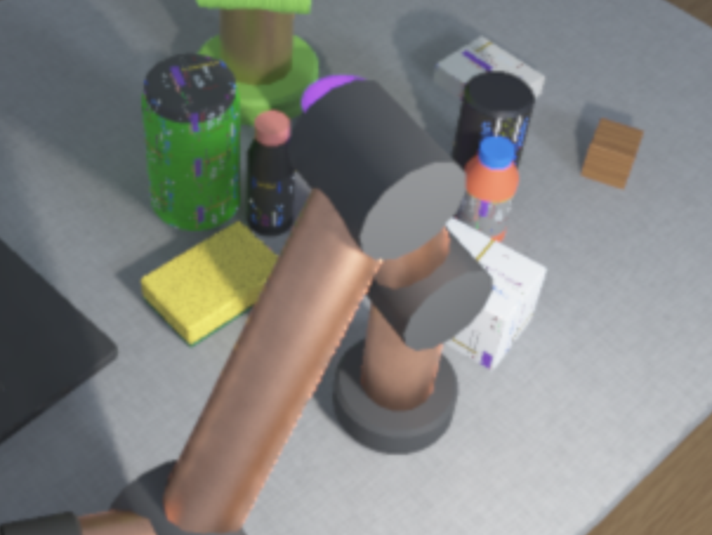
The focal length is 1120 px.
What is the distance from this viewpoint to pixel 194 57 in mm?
977

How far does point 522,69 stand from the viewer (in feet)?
3.917

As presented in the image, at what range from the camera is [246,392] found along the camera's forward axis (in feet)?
2.328

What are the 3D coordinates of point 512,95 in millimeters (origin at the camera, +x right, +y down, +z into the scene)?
(143, -158, 1020)

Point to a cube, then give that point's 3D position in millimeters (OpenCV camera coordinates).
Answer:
(611, 154), at (250, -111, 1096)

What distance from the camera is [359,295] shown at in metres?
0.702

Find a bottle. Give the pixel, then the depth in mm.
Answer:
(269, 177), 990 mm

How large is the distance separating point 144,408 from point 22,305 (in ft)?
0.490

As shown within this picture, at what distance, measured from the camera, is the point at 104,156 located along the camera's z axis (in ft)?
3.622

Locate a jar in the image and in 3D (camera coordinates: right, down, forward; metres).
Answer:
(192,140), at (-0.141, -0.109, 0.952)

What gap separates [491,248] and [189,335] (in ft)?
0.882

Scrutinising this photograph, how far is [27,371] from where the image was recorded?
92.3 cm

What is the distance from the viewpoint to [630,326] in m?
1.014

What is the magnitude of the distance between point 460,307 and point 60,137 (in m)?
0.519

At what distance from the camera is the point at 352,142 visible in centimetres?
65.9

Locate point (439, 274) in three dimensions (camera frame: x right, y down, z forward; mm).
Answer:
(57, 5, 760)
